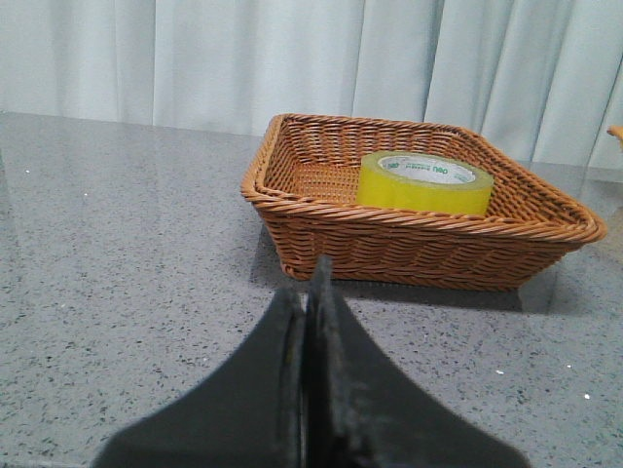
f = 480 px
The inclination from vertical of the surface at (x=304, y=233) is 27 degrees.
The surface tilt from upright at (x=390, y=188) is 4 degrees.
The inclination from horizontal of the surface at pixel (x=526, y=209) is 66 degrees.
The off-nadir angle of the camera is 67 degrees.
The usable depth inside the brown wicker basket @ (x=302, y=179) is 2.3 inches.
